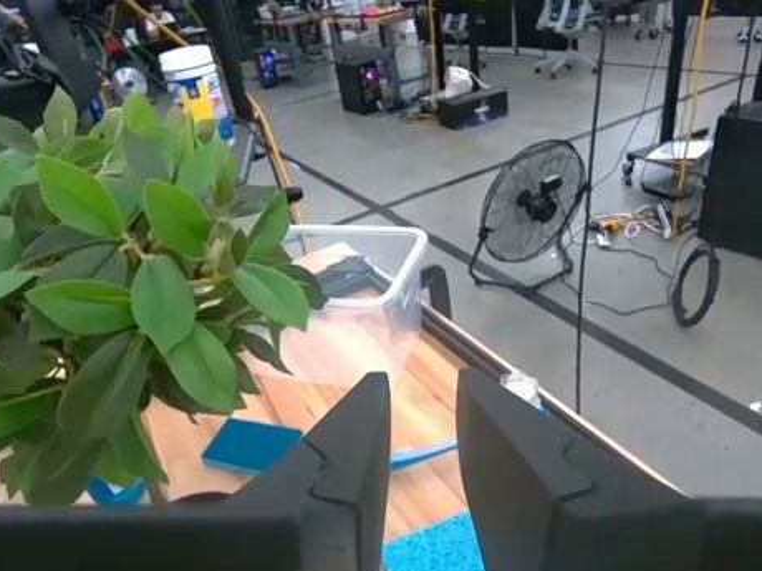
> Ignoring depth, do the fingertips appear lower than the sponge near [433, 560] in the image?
no
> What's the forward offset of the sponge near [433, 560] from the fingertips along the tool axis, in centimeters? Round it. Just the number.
26
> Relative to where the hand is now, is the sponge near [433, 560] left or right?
right
